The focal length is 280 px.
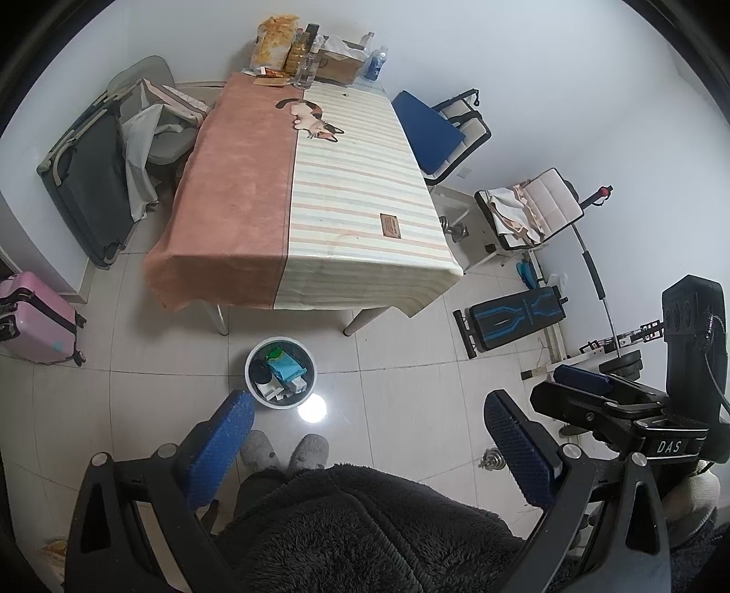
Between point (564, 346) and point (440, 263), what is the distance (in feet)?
6.151

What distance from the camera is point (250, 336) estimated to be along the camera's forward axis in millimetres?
1112

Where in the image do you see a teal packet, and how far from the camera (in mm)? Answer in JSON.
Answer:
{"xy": [285, 368], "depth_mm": 874}

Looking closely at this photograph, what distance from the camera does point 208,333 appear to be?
1.041 m

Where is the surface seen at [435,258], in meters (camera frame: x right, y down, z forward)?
(0.169, -0.130, 0.690)

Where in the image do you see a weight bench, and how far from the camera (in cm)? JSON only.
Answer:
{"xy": [515, 319], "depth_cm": 162.1}

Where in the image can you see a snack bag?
(273, 41)

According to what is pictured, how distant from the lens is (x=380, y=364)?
4.276ft

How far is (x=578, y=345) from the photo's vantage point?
1.739 m

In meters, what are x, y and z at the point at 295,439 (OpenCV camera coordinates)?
(-0.296, 0.529, 1.029)

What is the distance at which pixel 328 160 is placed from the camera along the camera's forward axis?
0.685m

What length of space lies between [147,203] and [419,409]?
1740mm

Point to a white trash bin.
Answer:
(256,391)

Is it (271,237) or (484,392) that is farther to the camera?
(484,392)

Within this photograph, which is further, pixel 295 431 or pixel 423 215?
pixel 295 431

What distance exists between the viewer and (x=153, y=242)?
41.35 inches

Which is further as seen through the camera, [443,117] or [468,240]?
[468,240]

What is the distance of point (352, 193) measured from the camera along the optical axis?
0.665 m

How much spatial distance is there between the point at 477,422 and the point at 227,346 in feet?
4.361

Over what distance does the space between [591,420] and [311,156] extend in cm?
78.5

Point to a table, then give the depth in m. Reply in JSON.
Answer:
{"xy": [356, 205], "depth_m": 0.654}

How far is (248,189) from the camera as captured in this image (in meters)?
0.557
